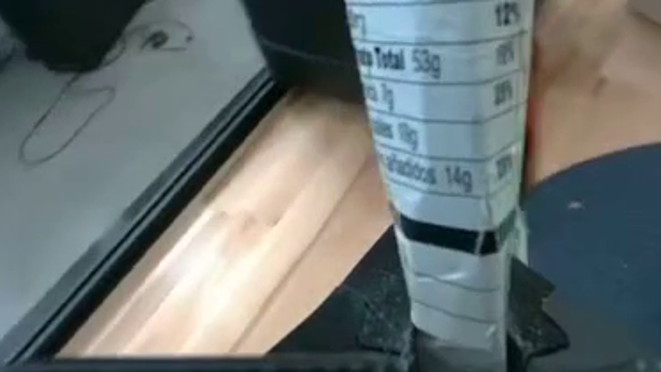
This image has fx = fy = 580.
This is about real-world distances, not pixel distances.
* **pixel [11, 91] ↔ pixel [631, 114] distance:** 111 in
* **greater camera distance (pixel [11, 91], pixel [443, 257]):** pixel [11, 91]
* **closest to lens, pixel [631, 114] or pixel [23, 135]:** pixel [631, 114]
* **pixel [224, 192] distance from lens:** 21 in
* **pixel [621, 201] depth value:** 15 in
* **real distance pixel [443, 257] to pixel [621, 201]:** 14 in
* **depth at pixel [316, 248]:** 18 in
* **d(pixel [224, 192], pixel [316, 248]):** 5 in
